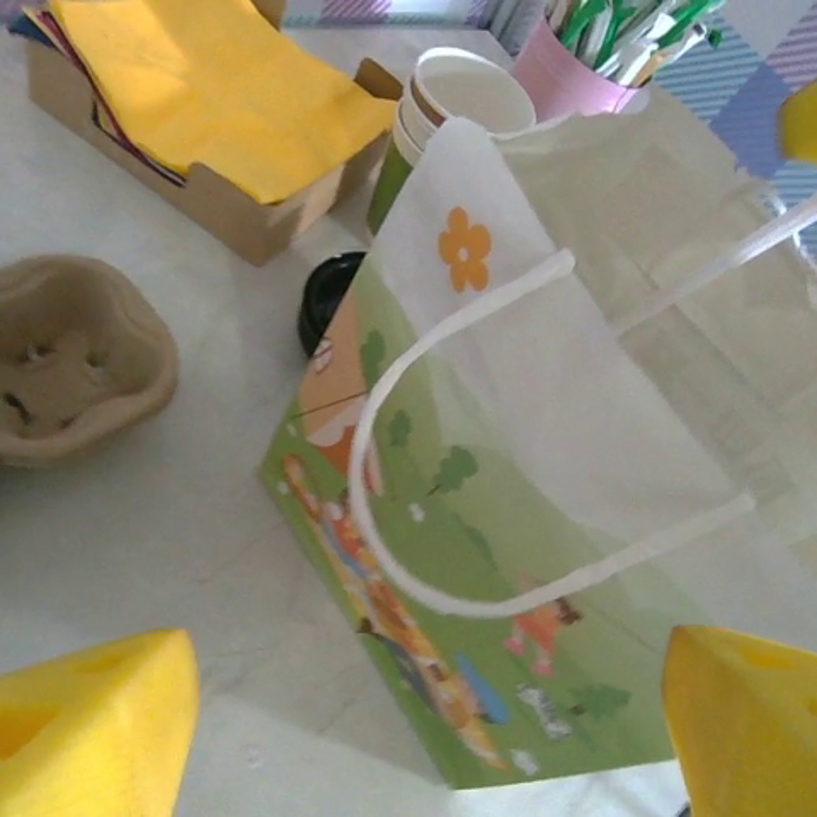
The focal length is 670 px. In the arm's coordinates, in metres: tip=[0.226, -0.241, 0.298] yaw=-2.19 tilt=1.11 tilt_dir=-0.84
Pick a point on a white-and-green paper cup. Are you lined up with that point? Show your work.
White-and-green paper cup: at (458, 87)
Where the gripper would land, going straight down: (182, 811)
Offset right in the image ≈ 0.079 m
Offset up in the image ≈ 0.403 m
Image right, in the arm's axes = (cos(yaw), sin(yaw)) = (cos(-2.19), sin(-2.19)) = (-0.580, -0.814)
Image up, in the arm's axes = (-sin(yaw), cos(yaw)) = (0.814, -0.580)
Move = offset right × image right + offset up × image up = 0.079 × (-0.580, -0.814) + 0.403 × (0.814, -0.580) = (0.282, -0.298) m
Goal = tip + move = (0.226, -0.241) + (0.282, -0.298) = (0.508, -0.539) m
Length of the move = √(0.282² + (-0.298)²) = 0.410 m
Lined up (within 0.02 m)? 0.410 ≥ 0.02, so no
